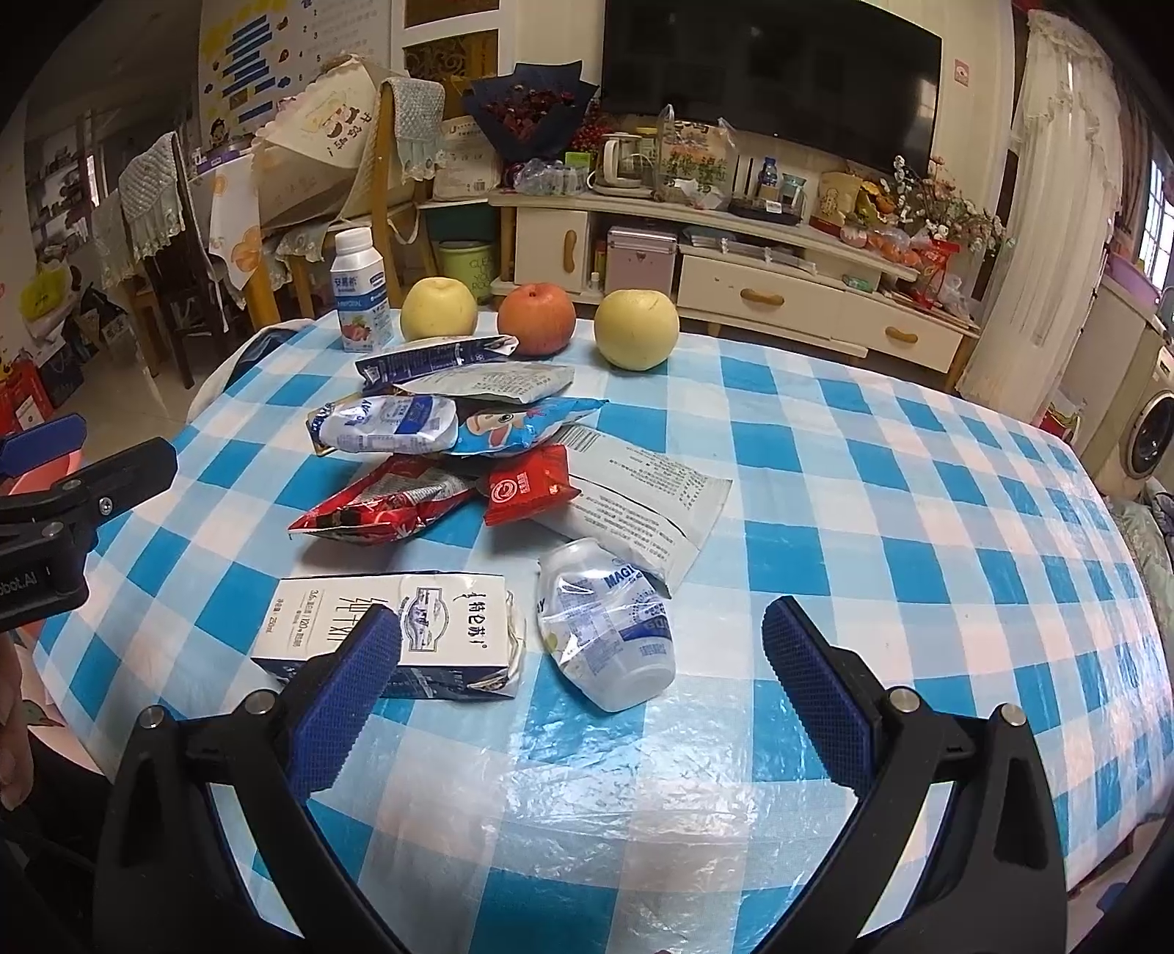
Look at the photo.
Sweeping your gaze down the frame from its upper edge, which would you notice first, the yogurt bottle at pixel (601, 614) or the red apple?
The red apple
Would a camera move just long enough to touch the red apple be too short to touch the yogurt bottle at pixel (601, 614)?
No
